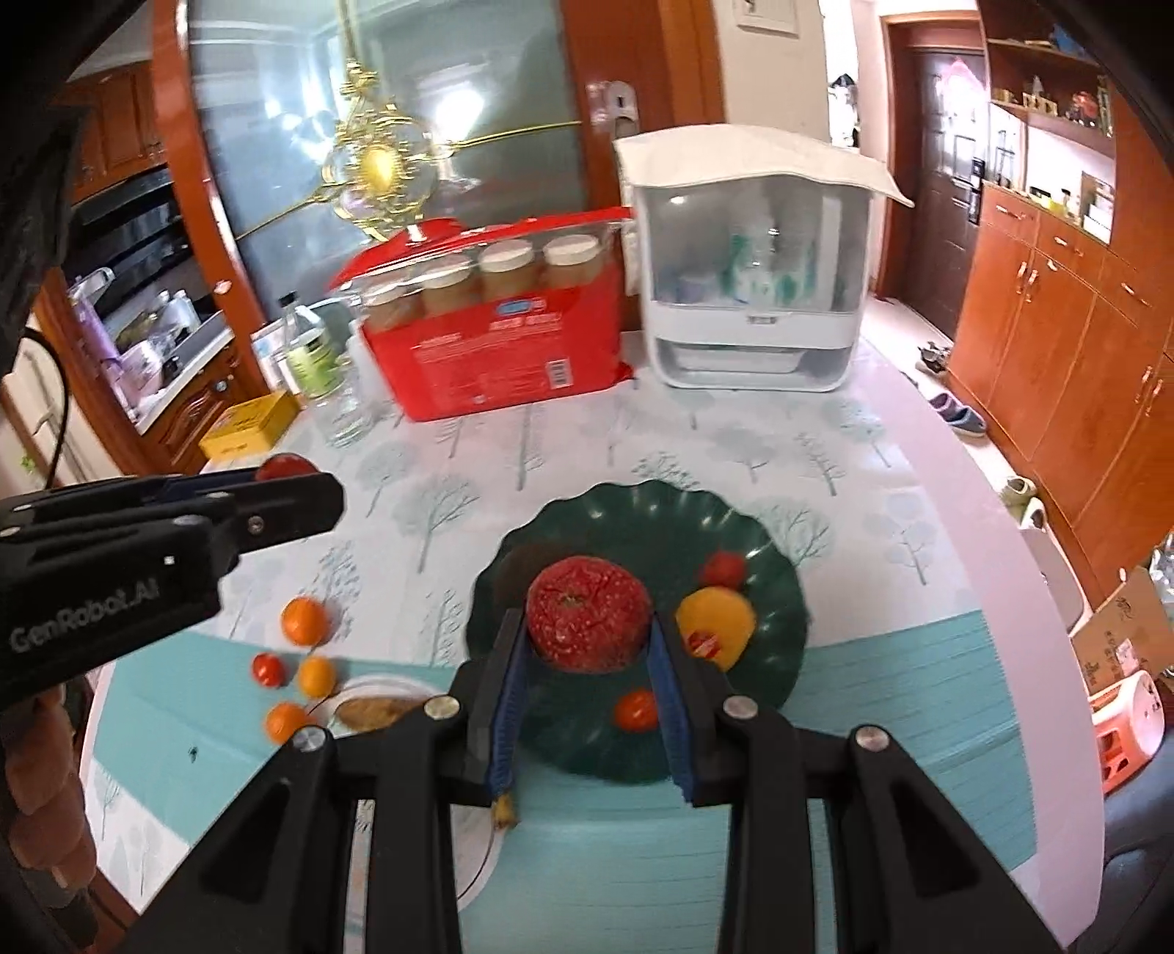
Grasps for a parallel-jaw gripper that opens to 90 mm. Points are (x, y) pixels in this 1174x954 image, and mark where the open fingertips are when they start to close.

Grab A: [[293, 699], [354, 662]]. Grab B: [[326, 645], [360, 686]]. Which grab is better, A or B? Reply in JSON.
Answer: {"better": "A", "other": "slips"}

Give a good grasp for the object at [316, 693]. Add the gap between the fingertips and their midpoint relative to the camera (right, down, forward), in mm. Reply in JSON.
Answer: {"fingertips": [[308, 710], [340, 655]], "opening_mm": 58, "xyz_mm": [-219, 147, 303]}

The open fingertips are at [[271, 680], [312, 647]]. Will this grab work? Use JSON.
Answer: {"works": false, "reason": "finger_hits_object"}

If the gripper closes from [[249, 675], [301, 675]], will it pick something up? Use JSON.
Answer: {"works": true}

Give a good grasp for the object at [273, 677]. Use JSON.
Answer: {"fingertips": [[252, 691], [299, 658]]}

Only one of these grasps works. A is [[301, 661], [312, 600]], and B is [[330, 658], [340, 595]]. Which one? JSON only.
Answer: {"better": "A", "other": "slips"}

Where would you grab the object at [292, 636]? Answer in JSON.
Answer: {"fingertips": [[291, 656], [332, 600]]}

